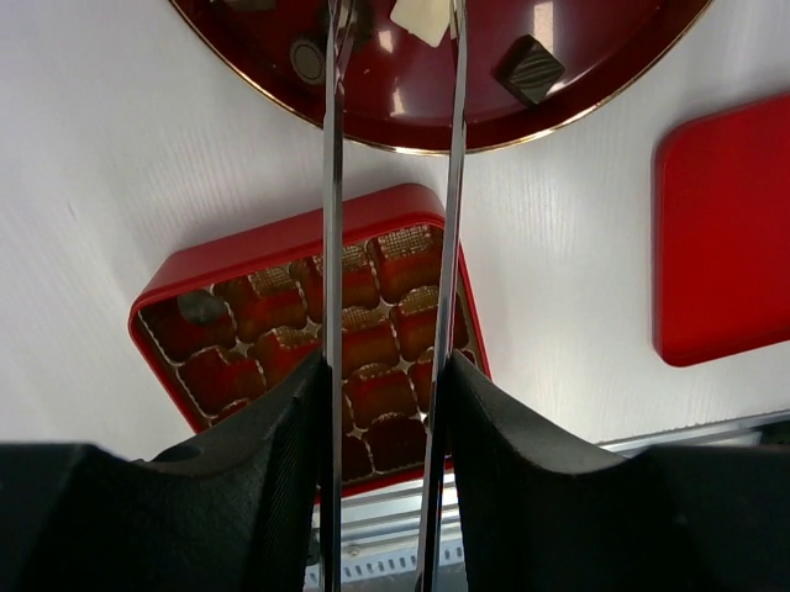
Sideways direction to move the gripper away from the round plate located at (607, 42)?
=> Left
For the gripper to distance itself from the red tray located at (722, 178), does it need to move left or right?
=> Left
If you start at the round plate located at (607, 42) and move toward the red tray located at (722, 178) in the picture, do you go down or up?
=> Down
